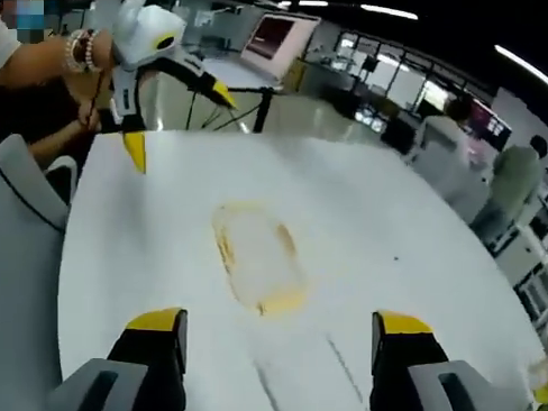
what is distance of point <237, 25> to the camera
383.1 cm
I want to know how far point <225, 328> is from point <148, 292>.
10.5 cm
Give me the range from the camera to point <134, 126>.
22.6 cm
